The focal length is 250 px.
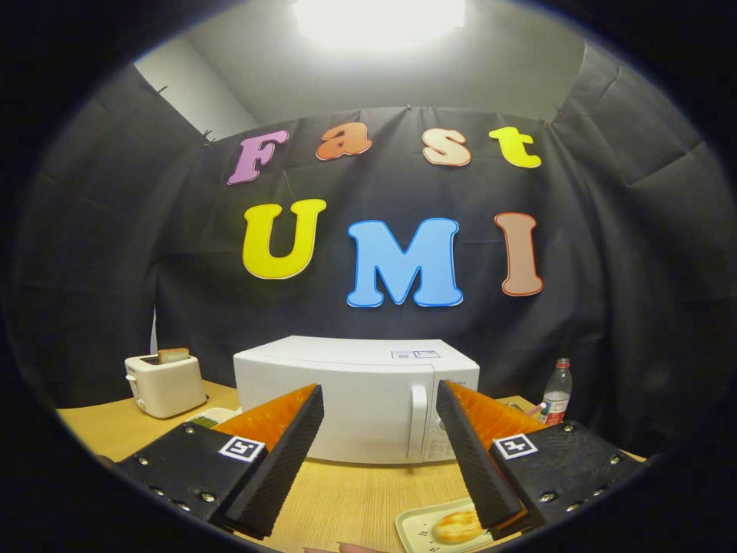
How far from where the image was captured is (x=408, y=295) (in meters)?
0.712

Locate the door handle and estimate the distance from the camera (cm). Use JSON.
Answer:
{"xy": [418, 410], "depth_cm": 30.1}

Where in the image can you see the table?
(335, 500)

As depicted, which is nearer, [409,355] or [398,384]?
[398,384]

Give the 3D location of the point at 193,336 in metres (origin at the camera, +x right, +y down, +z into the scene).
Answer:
(-0.672, 0.252, 0.760)

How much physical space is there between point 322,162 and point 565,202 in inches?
36.36

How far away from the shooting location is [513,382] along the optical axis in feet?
1.966

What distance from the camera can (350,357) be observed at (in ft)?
1.339

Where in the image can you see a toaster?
(165, 382)

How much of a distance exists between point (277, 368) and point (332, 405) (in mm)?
106

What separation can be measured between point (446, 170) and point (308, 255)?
1.908 ft

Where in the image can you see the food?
[457, 527]

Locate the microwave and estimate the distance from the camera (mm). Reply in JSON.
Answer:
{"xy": [355, 399], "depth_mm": 331}

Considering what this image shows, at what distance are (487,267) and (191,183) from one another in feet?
4.391

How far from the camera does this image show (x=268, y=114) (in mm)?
1848

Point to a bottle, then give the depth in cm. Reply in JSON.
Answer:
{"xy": [557, 392], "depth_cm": 33.0}

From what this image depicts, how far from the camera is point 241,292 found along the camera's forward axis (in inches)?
30.55

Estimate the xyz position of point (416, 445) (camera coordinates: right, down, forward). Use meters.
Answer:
(0.071, 0.299, 0.300)

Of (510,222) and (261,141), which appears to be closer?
(510,222)

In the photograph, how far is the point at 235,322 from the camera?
0.759 m

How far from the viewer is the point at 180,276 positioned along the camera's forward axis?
2.651 feet

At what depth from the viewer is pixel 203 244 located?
82.7 centimetres
